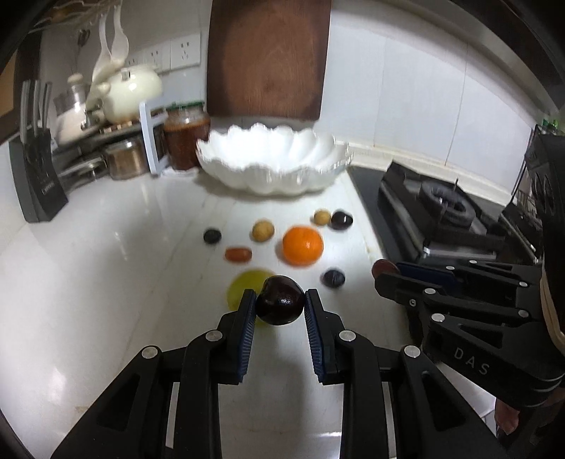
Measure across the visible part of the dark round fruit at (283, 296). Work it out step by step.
Actual span ≈ 2.9 cm
Edge pixels: (271, 324), (291, 278)
Span in pixels = √((291 - 271)² + (324 - 278)²) = 50 px
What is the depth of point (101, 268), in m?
0.208
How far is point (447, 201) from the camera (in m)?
0.289
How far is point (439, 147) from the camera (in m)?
0.454
